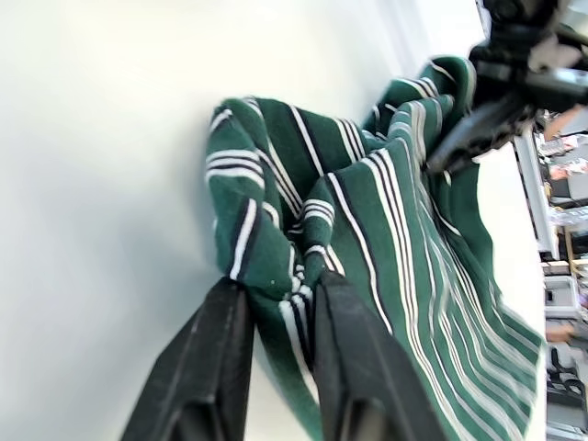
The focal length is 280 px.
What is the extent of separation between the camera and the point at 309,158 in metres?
0.12

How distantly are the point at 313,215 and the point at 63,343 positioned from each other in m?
0.08

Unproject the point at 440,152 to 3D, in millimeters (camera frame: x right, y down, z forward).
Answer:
(98, -57, 184)

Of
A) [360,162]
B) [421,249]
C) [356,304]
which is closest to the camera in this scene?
[356,304]

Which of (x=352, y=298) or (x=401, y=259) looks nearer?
(x=352, y=298)

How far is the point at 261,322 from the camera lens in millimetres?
78

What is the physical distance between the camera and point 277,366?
0.274 feet

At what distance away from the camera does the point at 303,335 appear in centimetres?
7.6

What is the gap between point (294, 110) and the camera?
11.8cm

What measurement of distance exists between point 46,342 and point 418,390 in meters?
0.09

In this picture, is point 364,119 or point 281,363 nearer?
point 281,363

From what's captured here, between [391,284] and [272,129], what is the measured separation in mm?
96

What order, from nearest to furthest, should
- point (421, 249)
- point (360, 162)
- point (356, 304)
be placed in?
point (356, 304) → point (360, 162) → point (421, 249)

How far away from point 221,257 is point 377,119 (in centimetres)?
14.9

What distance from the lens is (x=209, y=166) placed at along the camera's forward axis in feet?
0.28

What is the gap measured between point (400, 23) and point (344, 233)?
0.23m

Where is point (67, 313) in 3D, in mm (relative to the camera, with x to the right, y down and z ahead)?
(-58, 20, 73)

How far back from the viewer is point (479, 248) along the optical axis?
0.25m

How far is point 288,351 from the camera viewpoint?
3.13 inches

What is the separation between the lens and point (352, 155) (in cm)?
13.4

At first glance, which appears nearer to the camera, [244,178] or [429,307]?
[244,178]

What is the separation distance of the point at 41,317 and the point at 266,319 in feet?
0.18

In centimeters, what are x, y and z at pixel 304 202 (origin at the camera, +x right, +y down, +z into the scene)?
(0.5, -1.5, 11.4)
